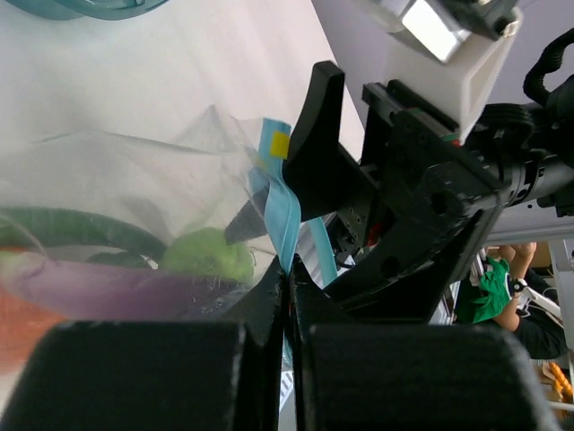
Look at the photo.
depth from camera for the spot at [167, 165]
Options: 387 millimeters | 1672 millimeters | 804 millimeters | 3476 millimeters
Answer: 387 millimeters
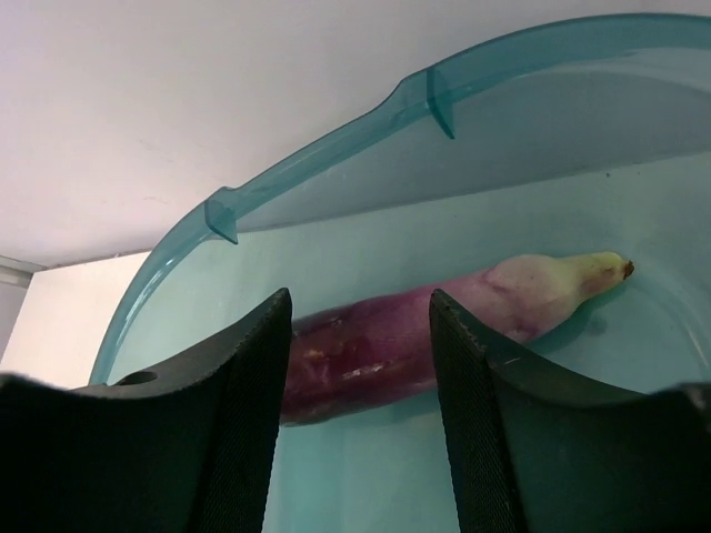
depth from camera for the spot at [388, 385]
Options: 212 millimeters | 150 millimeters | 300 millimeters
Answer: 150 millimeters
